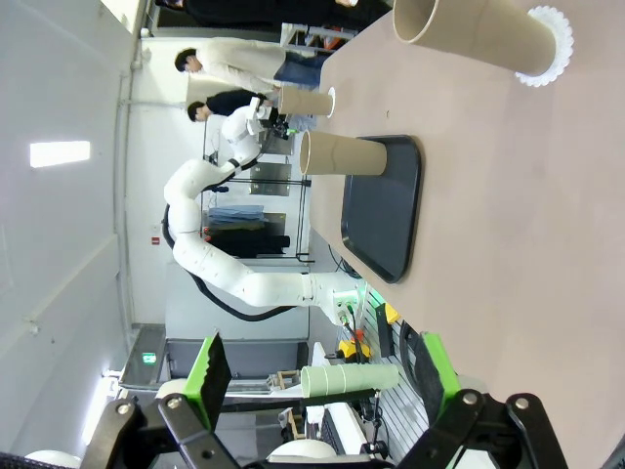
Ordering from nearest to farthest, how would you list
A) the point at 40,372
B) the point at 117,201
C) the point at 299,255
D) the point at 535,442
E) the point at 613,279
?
the point at 535,442 → the point at 613,279 → the point at 40,372 → the point at 117,201 → the point at 299,255

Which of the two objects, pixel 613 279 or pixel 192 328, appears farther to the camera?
pixel 192 328

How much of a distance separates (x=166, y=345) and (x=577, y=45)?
5213mm

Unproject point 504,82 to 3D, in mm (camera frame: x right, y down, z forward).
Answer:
(221, -191, 350)

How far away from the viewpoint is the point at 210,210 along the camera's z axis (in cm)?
417.6

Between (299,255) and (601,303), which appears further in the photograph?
(299,255)

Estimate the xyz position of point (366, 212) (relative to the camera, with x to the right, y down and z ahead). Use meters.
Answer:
(0.106, -0.068, 0.761)

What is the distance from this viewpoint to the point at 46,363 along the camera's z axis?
6.546ft

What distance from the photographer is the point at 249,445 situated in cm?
371.7

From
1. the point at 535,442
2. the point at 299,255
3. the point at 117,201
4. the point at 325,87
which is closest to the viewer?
the point at 535,442

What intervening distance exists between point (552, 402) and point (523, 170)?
24.7cm

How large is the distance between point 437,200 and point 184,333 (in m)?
4.49

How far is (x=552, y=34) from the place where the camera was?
26.2cm

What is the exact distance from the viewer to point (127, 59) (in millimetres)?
3413

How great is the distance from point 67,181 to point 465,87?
318.0cm

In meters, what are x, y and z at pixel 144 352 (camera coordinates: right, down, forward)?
(-2.433, 1.518, 4.408)

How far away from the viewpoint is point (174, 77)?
3.80 meters

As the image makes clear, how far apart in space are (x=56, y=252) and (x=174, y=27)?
3.10m

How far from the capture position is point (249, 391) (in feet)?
11.83

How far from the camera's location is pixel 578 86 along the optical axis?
0.25m

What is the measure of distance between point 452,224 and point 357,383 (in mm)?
538

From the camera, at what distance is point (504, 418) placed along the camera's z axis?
8.8cm

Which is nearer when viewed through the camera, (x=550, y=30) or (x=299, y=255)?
(x=550, y=30)
